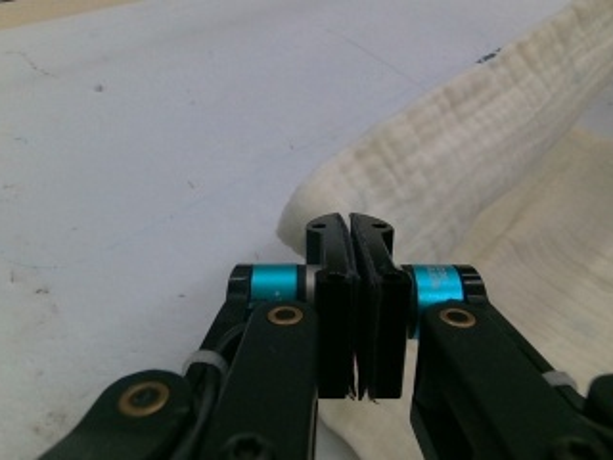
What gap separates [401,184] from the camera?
6.53 inches

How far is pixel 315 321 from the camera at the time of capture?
7.0 cm

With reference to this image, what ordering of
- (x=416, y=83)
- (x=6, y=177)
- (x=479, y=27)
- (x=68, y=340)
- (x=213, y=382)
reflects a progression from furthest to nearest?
(x=479, y=27)
(x=416, y=83)
(x=6, y=177)
(x=68, y=340)
(x=213, y=382)

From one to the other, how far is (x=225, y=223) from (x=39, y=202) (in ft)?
0.295

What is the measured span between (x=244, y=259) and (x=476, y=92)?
131mm

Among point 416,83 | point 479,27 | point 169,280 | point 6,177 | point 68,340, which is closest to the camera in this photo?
point 68,340

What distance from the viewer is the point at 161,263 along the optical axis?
0.190 m

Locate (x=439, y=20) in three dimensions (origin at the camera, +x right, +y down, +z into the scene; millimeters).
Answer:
(126, -199, 393)

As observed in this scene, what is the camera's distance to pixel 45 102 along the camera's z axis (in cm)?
24.5

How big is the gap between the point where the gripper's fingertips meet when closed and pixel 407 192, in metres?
0.066

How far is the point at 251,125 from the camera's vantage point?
25.8cm

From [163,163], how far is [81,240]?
6.1 cm

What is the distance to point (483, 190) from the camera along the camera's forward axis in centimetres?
18.9

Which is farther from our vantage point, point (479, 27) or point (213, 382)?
point (479, 27)

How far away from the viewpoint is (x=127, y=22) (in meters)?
0.311

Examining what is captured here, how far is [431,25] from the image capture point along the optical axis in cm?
38.3

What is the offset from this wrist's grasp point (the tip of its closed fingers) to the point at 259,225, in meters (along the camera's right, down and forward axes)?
(-0.033, -0.010, 0.098)

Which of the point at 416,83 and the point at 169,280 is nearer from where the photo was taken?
the point at 169,280

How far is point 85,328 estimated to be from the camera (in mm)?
166

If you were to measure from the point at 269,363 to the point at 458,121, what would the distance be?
15.4cm

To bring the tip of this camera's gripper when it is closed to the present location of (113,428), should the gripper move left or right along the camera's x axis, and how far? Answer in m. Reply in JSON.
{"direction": "left", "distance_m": 0.033}

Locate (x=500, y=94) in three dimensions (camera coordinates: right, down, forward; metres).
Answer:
(0.091, -0.064, 0.195)

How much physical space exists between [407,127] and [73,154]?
0.573ft

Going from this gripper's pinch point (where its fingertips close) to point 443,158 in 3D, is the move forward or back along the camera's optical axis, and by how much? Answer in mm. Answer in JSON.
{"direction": "forward", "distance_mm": 61}

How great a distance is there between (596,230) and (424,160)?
5.84 inches

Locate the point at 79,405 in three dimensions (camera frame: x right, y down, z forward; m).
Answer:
(-0.082, 0.063, 0.149)

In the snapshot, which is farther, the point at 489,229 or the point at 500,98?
the point at 489,229
